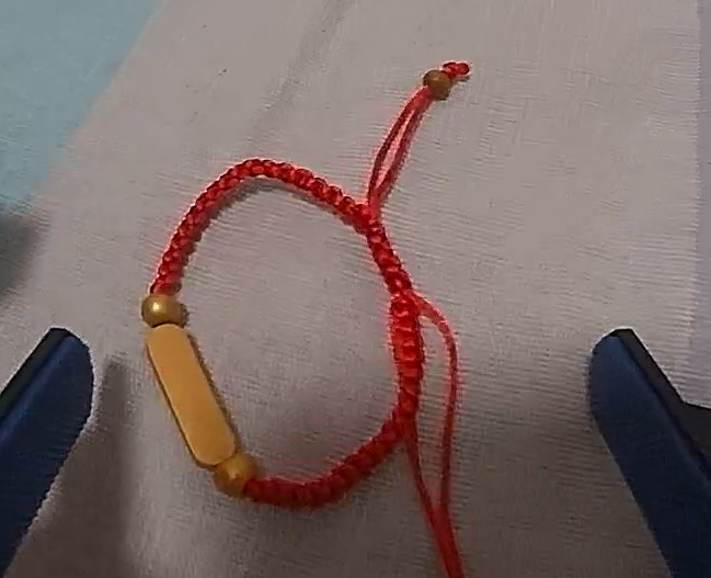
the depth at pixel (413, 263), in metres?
around 0.136 m
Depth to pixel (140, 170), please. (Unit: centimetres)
around 15.2 cm
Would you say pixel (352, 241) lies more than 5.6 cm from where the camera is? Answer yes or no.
yes
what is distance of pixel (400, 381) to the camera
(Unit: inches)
around 4.9 in
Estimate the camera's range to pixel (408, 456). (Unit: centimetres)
around 12.2 cm
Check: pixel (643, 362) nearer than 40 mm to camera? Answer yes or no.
no
